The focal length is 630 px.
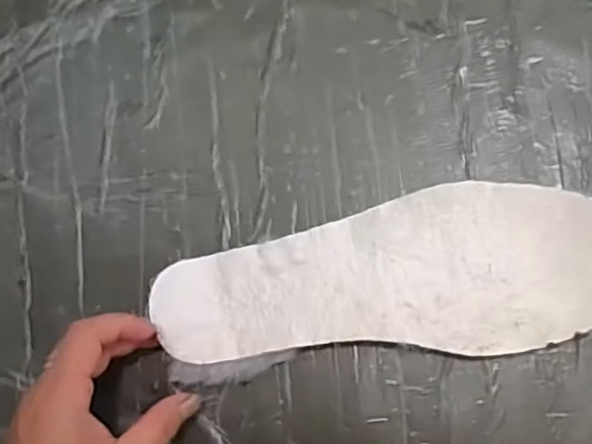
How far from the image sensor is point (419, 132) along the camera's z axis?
38.2 cm

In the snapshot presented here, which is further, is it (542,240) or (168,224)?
(168,224)

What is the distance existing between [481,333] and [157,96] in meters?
0.247

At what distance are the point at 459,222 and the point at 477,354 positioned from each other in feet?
0.242

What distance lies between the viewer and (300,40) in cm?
40.5

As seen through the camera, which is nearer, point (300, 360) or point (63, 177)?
point (300, 360)

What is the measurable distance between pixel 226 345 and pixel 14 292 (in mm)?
150

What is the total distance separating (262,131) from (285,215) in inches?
2.15

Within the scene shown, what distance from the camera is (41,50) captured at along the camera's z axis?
17.13 inches

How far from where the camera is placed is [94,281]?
39.6 centimetres

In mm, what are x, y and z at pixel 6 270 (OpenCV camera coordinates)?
(-188, 34, 404)

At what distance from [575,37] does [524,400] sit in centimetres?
20.8

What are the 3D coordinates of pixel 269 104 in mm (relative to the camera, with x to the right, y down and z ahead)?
(-17, -69, 401)

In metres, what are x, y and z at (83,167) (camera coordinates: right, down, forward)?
(-0.138, -0.032, 0.412)

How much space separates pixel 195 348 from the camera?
35.8 cm

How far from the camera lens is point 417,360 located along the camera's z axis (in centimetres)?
35.6

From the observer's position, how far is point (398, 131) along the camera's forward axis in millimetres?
384

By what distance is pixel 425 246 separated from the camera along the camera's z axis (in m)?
0.354

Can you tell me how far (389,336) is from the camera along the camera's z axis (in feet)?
1.130

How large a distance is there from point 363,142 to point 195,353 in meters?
0.160
